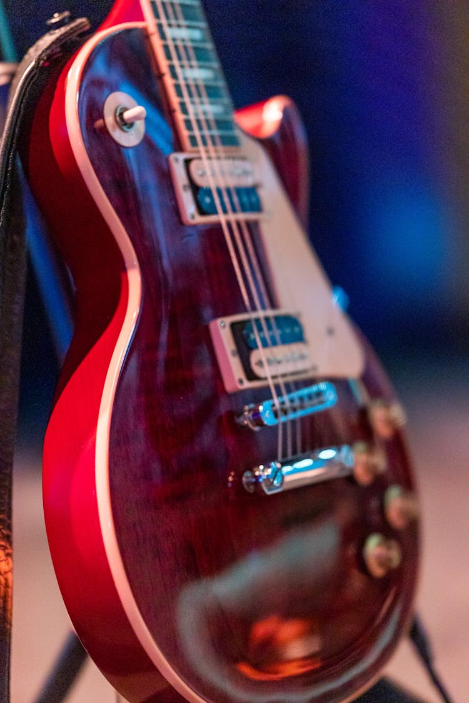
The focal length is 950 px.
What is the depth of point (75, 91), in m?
0.536
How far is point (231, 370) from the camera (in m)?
0.568
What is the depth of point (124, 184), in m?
0.553
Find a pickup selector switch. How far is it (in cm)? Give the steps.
Location: (124, 119)
Endpoints: (114, 93), (135, 145)
Size in the image = √((135 − 114)² + (145 − 93)²) = 56 px
Actual size ≈ 3.3 cm
Depth = focal length × actual size ÷ size in the image = 950 × 3.3 ÷ 56 = 56.0 cm
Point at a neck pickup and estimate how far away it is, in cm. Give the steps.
Location: (215, 189)
Endpoints: (172, 177), (261, 202)
Size in the image = √((261 − 172)² + (202 − 177)²) = 92 px
Actual size ≈ 5.9 cm
Depth = focal length × actual size ÷ size in the image = 950 × 5.9 ÷ 92 = 60.9 cm
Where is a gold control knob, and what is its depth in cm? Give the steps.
Location: (381, 555)
Endpoints: (378, 532), (384, 575)
Size in the image = √((384 − 378)² + (575 − 532)²) = 43 px
Actual size ≈ 2.9 cm
Depth = focal length × actual size ÷ size in the image = 950 × 2.9 ÷ 43 = 64.1 cm
